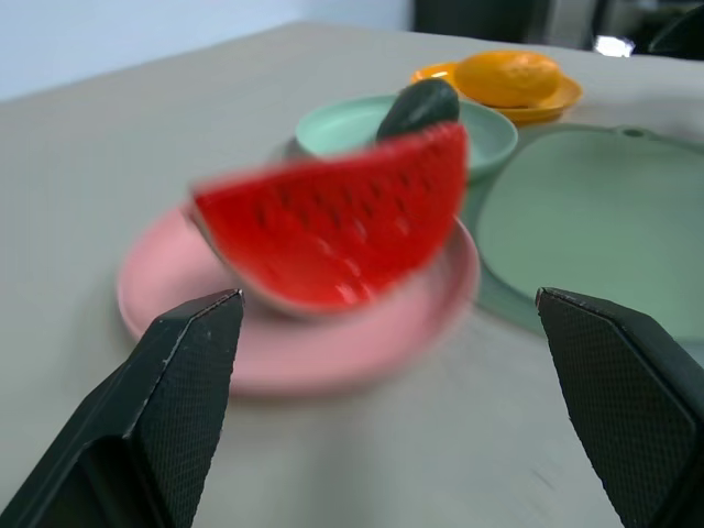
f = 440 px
<question>Out of the spot at [397, 475] and the spot at [321, 352], which one is the farther away? Use a full sentence.</question>
<answer>Comparing the spot at [397, 475] with the spot at [321, 352], the object at greater depth is the spot at [321, 352].</answer>
<question>In terms of distance to the camera, which is greater: the spot at [475, 202] or the spot at [303, 417]? Use a full sentence.</question>
<answer>When the spot at [475, 202] and the spot at [303, 417] are compared by camera distance, the farther is the spot at [475, 202].</answer>
<question>How far into the scene is the spot at [561, 109], counting from the camera? Use a full sentence.</question>
<answer>Seen from the camera, the spot at [561, 109] lies at a depth of 42.6 cm.</answer>
<question>Depth of the spot at [604, 472] from the viewer? Use a full sentence.</question>
<answer>The camera sees the spot at [604, 472] at a depth of 7.6 cm.</answer>
